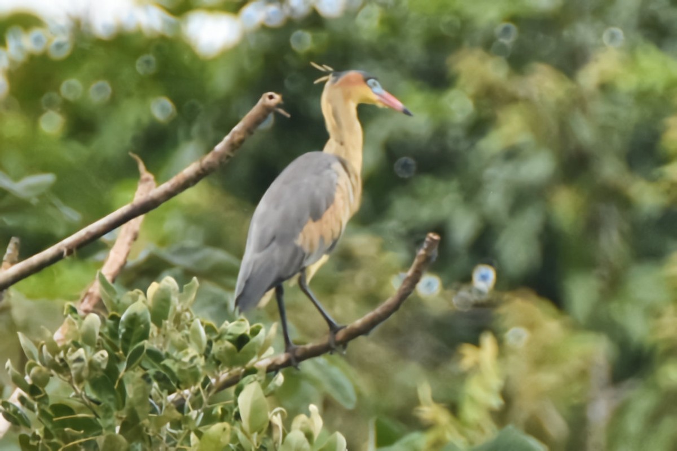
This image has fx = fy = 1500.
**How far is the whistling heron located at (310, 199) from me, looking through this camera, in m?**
2.637 m

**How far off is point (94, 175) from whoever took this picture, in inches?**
141.0 in

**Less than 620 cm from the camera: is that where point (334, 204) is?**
yes

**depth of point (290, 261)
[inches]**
100.6 in

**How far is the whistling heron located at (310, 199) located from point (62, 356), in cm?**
83.3 cm

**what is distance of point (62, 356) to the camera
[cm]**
188.8 cm

